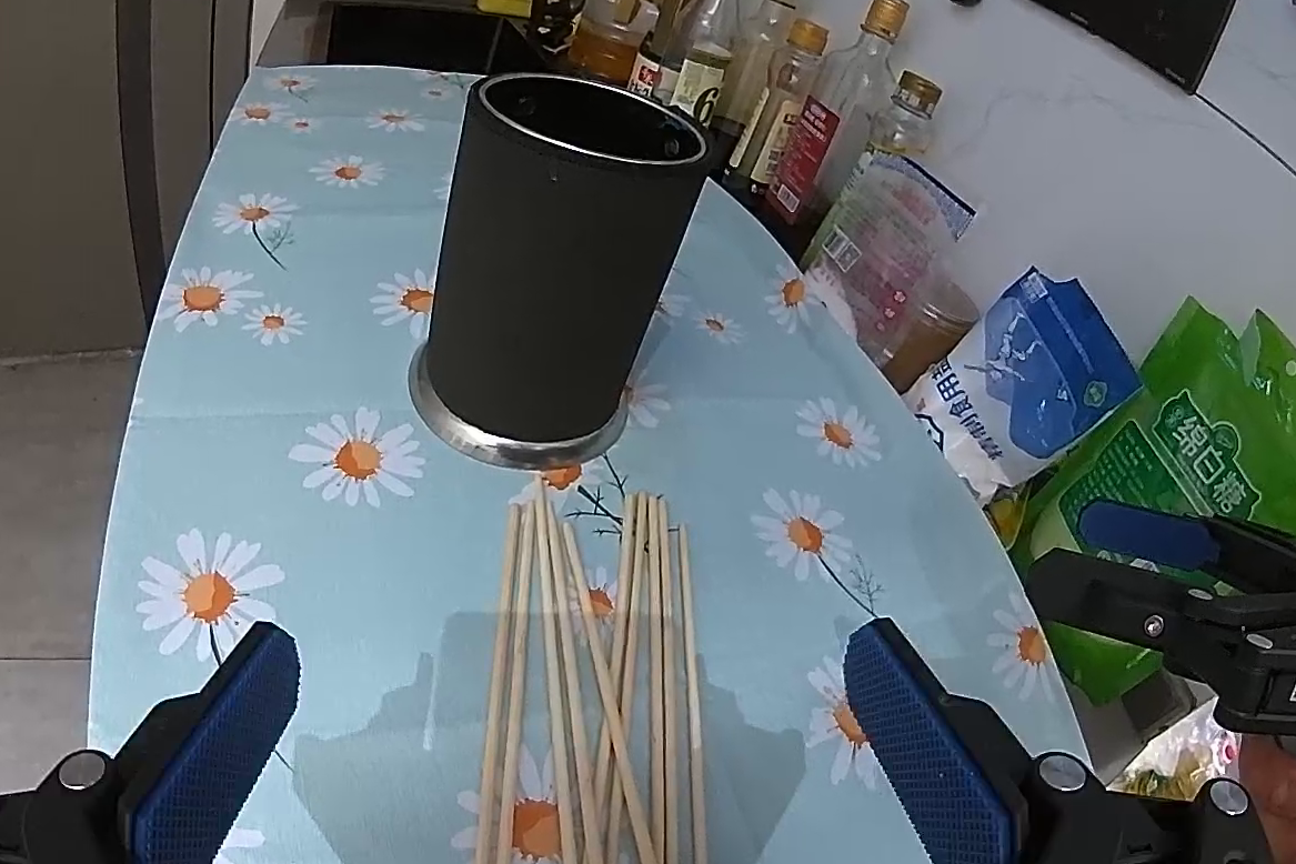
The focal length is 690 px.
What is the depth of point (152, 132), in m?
1.06
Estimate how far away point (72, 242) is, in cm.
115.6
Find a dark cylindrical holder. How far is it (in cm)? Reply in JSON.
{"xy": [575, 188], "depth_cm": 23.8}
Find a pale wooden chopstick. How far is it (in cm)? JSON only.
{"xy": [508, 569], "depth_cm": 29.2}
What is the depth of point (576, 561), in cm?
30.2
